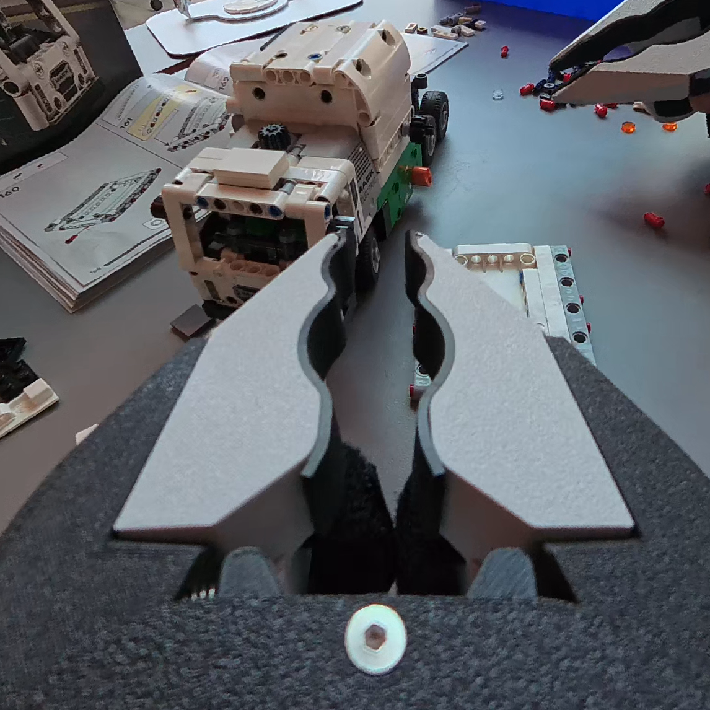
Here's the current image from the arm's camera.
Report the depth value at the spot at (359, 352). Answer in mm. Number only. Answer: 225
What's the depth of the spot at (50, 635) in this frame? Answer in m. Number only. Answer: 0.060
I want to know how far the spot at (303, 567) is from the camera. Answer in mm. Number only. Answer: 167
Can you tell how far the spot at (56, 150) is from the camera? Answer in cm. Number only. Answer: 37.8
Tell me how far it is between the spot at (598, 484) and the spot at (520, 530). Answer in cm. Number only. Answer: 1.4
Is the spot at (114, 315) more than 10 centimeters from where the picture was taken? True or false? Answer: true
